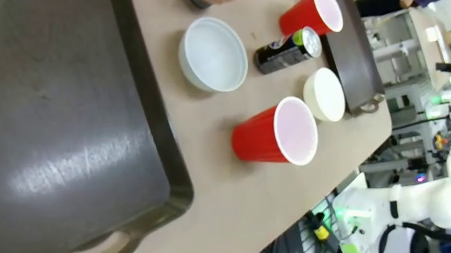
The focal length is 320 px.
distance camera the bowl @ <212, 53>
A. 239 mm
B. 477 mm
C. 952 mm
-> B
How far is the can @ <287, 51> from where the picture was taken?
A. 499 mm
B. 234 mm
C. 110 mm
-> A
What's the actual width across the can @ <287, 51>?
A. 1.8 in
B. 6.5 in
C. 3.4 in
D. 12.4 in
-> A
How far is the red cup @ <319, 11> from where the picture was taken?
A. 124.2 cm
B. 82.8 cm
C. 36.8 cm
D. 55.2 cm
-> D
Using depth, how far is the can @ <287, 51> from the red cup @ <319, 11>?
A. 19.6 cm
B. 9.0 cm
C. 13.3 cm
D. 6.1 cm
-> C
